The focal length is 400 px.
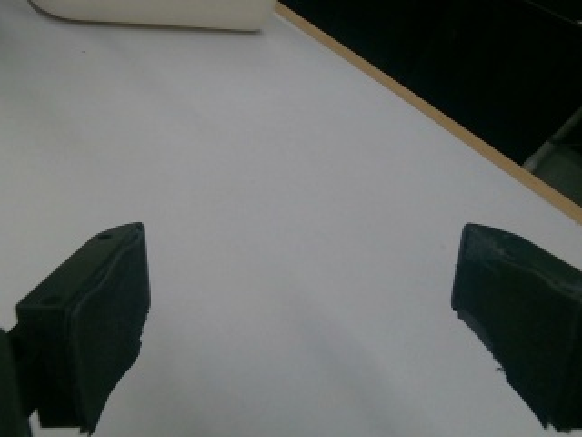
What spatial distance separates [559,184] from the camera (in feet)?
5.027

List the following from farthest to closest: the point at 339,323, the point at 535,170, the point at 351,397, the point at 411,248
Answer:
1. the point at 535,170
2. the point at 411,248
3. the point at 339,323
4. the point at 351,397

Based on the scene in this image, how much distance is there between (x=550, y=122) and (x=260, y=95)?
1.494 metres

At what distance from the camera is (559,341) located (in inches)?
2.79

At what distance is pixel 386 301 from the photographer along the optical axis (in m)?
0.214

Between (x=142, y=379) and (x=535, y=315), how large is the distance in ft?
0.414

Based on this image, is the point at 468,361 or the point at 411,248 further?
the point at 411,248

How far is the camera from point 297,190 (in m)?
0.258

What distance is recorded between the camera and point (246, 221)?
22.0 cm

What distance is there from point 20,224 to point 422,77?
1.532 m

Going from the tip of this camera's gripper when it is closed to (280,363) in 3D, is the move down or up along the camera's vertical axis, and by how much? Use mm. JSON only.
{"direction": "down", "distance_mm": 55}

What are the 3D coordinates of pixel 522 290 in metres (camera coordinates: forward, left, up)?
(0.079, -0.045, -0.014)

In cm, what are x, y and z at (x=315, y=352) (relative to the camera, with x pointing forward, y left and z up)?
(17.6, -1.1, -5.9)

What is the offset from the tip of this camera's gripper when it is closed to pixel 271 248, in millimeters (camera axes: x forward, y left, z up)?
(100, 12, -10)

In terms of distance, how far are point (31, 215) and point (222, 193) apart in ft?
0.321

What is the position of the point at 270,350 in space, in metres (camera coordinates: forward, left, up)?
(0.169, 0.009, -0.056)

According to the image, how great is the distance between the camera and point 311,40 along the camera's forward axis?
1.599 feet

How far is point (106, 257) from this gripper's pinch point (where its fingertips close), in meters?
0.053

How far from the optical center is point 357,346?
0.186 meters

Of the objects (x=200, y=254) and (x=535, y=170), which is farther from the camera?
(x=535, y=170)

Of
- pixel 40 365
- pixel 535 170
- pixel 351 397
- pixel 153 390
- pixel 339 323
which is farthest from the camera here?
pixel 535 170

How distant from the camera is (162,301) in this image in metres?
0.167

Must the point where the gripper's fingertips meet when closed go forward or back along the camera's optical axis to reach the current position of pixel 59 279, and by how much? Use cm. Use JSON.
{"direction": "back", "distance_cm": 4.5}

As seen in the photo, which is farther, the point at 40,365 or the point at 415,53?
the point at 415,53

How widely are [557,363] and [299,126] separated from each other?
27.1cm

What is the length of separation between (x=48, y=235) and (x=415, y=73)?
1500mm

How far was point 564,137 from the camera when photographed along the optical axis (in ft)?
4.764
